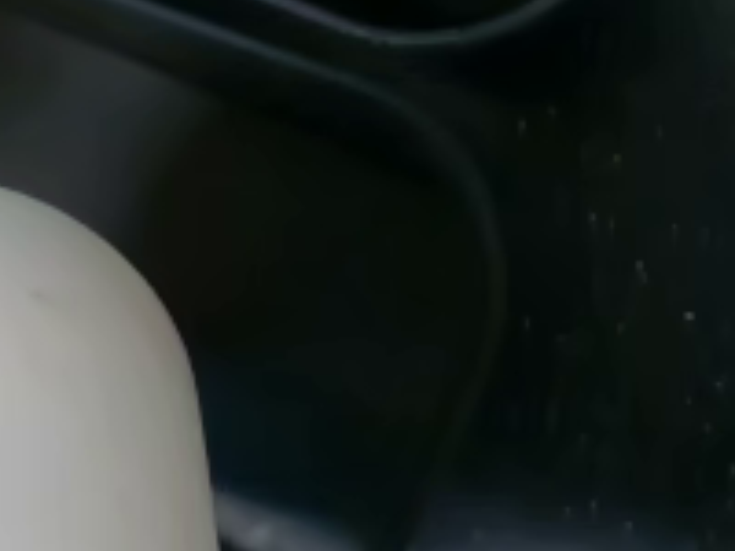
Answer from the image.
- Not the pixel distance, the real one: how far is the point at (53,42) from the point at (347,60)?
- 4.5 centimeters
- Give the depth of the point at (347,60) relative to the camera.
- 16.6 centimeters
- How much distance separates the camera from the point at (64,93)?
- 17.7 centimeters
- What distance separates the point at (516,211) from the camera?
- 16.2 centimeters
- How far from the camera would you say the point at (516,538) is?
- 16.5 centimeters
